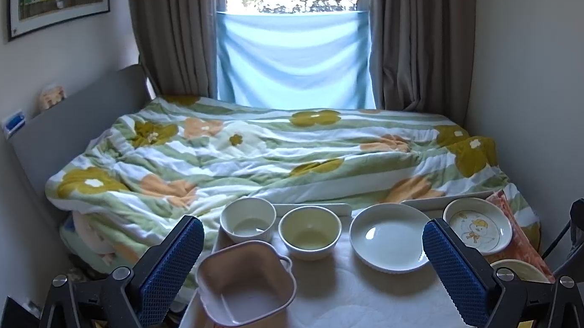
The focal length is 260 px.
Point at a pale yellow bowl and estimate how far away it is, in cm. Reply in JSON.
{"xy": [309, 233], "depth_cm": 49.8}
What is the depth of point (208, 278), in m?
0.379
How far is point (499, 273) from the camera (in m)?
0.067
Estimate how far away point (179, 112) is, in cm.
138.0
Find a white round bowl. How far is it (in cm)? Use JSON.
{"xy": [248, 219], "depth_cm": 53.0}
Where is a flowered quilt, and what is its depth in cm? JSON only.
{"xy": [273, 157], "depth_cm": 109.0}
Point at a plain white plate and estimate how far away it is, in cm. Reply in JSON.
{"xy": [388, 243], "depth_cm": 48.4}
